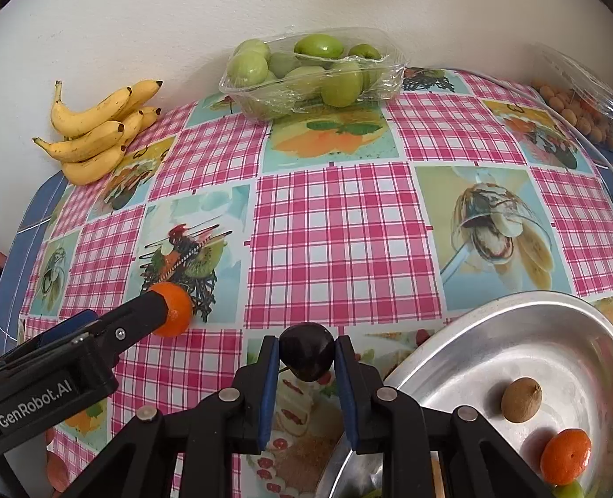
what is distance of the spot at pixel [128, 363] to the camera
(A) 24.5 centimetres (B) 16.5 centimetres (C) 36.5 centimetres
B
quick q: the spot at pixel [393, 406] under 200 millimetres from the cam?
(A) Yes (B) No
A
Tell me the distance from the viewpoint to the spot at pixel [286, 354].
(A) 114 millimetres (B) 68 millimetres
A
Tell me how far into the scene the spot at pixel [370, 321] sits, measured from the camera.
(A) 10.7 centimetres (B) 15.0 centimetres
B
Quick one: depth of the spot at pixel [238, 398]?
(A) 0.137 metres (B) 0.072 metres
B
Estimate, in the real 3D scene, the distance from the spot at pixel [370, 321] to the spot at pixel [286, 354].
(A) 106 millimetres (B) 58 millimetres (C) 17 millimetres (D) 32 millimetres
B
